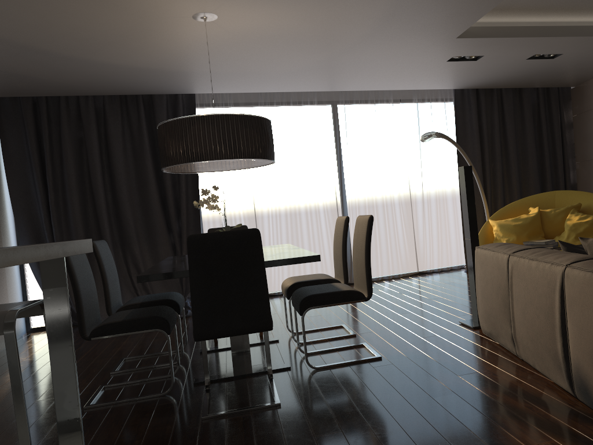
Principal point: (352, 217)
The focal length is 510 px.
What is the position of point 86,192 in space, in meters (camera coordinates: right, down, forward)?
(-2.97, -0.28, 5.69)

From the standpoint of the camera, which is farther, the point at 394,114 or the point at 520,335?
the point at 394,114

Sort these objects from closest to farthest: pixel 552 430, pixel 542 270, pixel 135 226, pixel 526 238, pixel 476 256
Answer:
pixel 552 430, pixel 542 270, pixel 476 256, pixel 526 238, pixel 135 226

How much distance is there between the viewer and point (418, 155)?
719cm

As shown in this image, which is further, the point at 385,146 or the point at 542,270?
the point at 385,146

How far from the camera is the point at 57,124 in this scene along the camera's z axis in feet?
18.4

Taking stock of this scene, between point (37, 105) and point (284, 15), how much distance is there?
346 cm

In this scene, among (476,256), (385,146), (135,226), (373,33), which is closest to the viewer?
(476,256)

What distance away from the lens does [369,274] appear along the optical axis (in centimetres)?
340

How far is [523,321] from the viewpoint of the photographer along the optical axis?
9.29 feet

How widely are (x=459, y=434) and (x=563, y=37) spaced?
4238mm

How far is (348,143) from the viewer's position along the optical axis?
692cm

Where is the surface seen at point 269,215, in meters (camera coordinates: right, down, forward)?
(-1.05, -0.03, 6.47)

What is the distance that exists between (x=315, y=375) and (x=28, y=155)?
439cm

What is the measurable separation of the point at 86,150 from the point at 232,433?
14.2 feet

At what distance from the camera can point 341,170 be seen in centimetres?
689

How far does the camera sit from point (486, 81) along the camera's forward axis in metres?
6.60

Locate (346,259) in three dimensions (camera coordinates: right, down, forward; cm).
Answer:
(-5, 34, 409)

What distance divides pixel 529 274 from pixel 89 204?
4.90 metres

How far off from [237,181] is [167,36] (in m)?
2.60

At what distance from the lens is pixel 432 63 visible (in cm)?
550

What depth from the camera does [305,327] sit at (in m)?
4.57

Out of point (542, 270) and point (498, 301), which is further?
point (498, 301)
